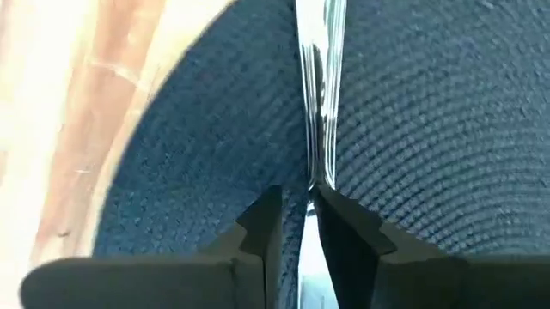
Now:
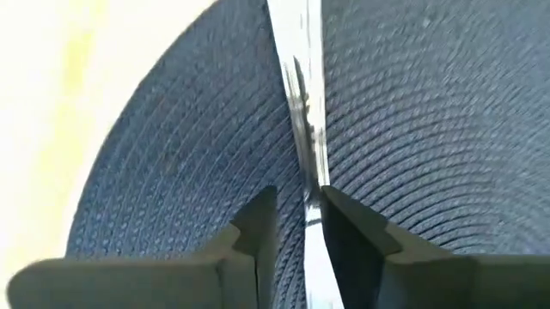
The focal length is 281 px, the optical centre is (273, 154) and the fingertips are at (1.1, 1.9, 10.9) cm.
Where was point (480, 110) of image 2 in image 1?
[537, 103]
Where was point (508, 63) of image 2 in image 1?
out of view
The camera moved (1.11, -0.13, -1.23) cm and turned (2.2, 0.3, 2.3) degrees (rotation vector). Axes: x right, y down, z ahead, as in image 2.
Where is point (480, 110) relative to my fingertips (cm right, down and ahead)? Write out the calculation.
In image 1: (537, 103)
Lens distortion: small
Without the rotation = (537, 103) rotated by (-2.2, -0.3, -2.3) degrees = (530, 104)
Shift in x = 530 - 480 = 50 px
Pixels from centre = 530 - 273 = 257 px
Depth = (focal length * move right - pixels from centre * move ahead) / shift = (281 * 1.11 - 257 * (-1.23)) / 50 = (311.91 - (-316.11)) / 50 = 628.02 / 50 = 12.6 cm
Right of the camera = (x - centre x) * depth / focal length = (480 - 273) * 12.6 / 281 = 9.3 cm
Down from the camera = (y - centre y) * depth / focal length = (110 - 154) * 12.6 / 281 = -2.0 cm
From the fingertips = (right, down, depth) - fingertips = (9.3, -2.0, 12.6) - (1.1, 1.9, 10.9) = (8.2, -3.9, 1.7) cm
Between the fingers? no
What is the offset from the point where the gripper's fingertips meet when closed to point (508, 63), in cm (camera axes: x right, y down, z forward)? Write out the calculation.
In image 1: out of view, so can't triangulate
Depth ~ 12.4 cm
Right of the camera ~ 10.5 cm
Down from the camera ~ -4.1 cm
From the fingertips = (right, down, depth) - fingertips = (10.5, -4.1, 12.4) - (1.1, 1.9, 10.9) = (9.4, -6.0, 1.5) cm
Between the fingers? no
